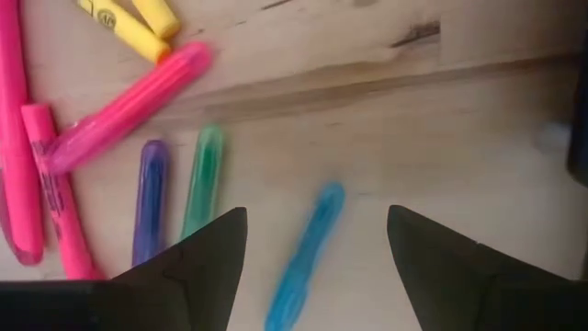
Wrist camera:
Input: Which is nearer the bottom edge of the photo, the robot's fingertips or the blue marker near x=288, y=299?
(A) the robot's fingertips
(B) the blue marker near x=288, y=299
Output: (B) the blue marker near x=288, y=299
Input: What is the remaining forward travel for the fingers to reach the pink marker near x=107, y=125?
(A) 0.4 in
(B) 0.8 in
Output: (B) 0.8 in
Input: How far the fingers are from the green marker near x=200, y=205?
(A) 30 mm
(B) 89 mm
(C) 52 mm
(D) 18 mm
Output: (C) 52 mm
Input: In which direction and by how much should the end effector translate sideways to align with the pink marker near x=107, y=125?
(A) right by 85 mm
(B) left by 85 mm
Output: (B) left by 85 mm
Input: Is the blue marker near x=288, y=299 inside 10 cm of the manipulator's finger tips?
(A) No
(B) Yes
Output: (B) Yes
